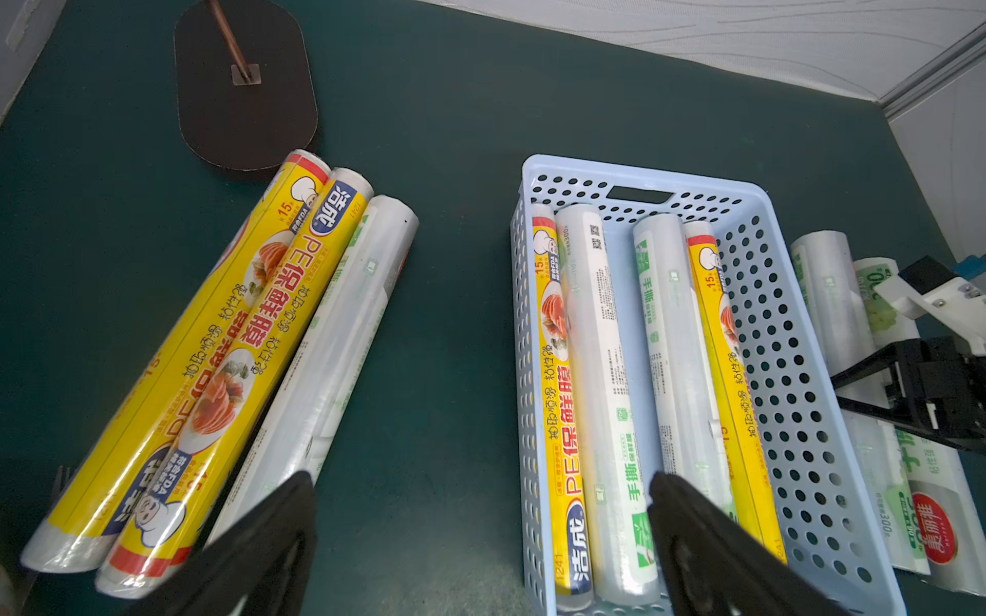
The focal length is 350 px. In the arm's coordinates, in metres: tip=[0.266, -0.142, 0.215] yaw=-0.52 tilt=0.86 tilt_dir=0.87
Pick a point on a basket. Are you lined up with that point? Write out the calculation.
Basket: at (833, 544)
Where the gripper would land, going straight down: (438, 460)
Offset right in the image ≈ 0.308 m
Offset up in the image ≈ -0.060 m
Image right, in the arm's axes = (cos(yaw), sin(yaw)) = (cos(-0.52), sin(-0.52)) = (0.868, -0.497)
Image up, in the arm's axes = (-sin(yaw), cos(yaw)) = (0.497, 0.868)
Move = offset right × image right + offset up × image up = 0.308 × (0.868, -0.497) + (-0.060) × (0.497, 0.868) = (0.238, -0.205) m
Target = tip + move = (0.266, -0.142) + (0.238, -0.205) = (0.504, -0.347) m
Length of the move = √(0.238² + (-0.205)²) = 0.314 m
Lined up (within 0.02 m)? 0.314 ≥ 0.02, so no
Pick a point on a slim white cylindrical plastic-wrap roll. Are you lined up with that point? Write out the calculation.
Slim white cylindrical plastic-wrap roll: at (621, 542)
Where the gripper would land, going straight down: (438, 460)
Offset right in the image ≈ 0.129 m
Offset up in the image ≈ -0.050 m
Image right, in the arm's axes = (cos(yaw), sin(yaw)) = (cos(-0.52), sin(-0.52)) = (0.868, -0.497)
Image up, in the arm's axes = (-sin(yaw), cos(yaw)) = (0.497, 0.868)
Move = offset right × image right + offset up × image up = 0.129 × (0.868, -0.497) + (-0.050) × (0.497, 0.868) = (0.087, -0.108) m
Target = tip + move = (0.266, -0.142) + (0.087, -0.108) = (0.353, -0.250) m
Length of the move = √(0.087² + (-0.108)²) = 0.139 m
Lined up (within 0.02 m)? 0.139 ≥ 0.02, so no
